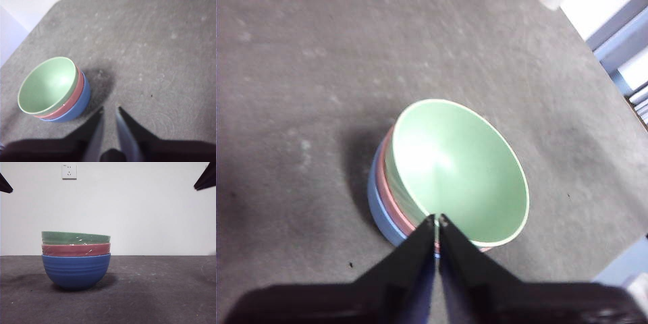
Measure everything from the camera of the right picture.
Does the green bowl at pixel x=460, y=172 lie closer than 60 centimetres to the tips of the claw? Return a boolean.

true

